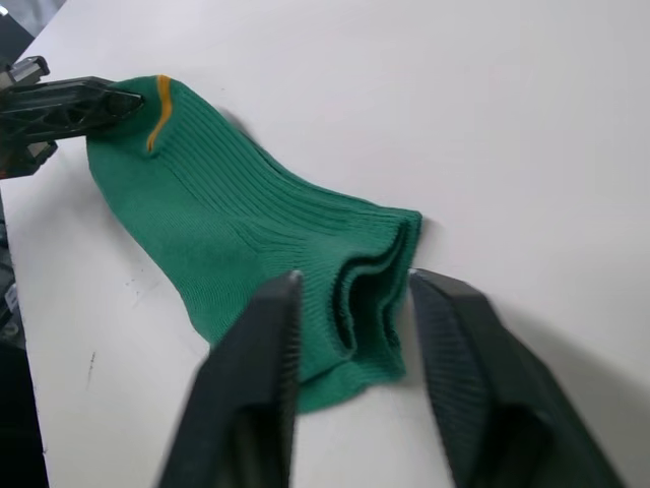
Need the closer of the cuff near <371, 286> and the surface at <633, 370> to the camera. The surface at <633, 370>.
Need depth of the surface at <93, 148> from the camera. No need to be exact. 24 cm.
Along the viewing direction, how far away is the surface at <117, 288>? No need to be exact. I'd estimate 22 cm.
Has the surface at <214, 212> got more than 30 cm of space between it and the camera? No
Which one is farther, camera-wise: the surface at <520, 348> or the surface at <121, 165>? It would be the surface at <121, 165>.
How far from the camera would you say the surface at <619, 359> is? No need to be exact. Its depth is about 10 cm.
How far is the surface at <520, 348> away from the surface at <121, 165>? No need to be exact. They're about 23 cm apart.
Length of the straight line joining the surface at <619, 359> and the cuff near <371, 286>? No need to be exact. My estimate is 7 cm.
